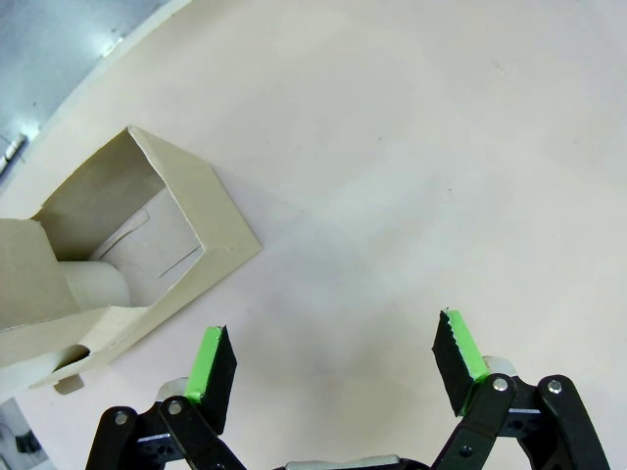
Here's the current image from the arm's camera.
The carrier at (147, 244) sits 10.3 inches from the camera.
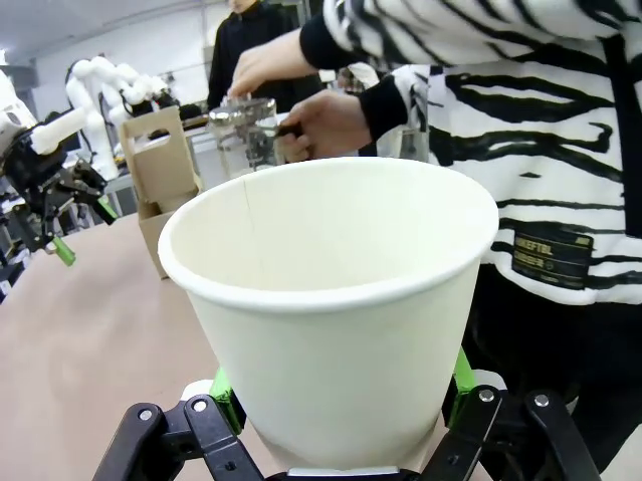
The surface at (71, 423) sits 10.4 inches from the camera.
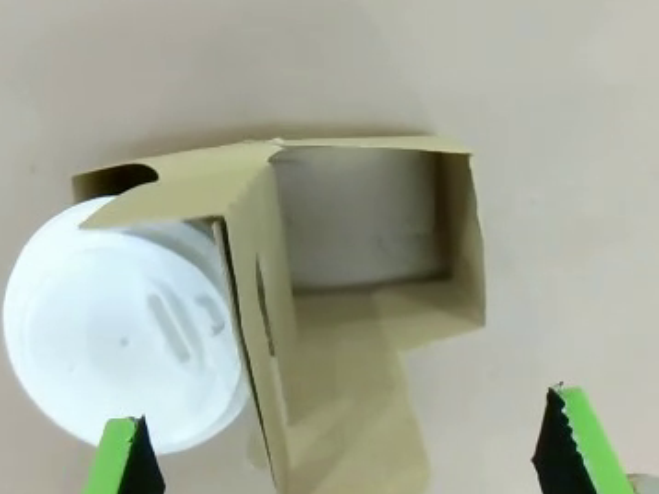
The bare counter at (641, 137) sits 14.8 inches from the camera.
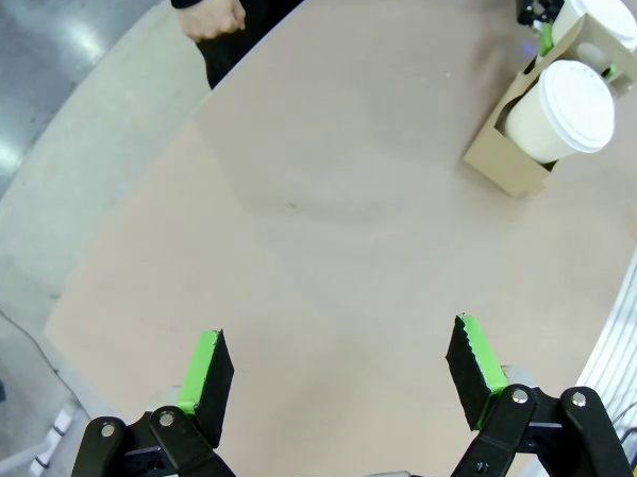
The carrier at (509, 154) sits 14.6 inches from the camera.
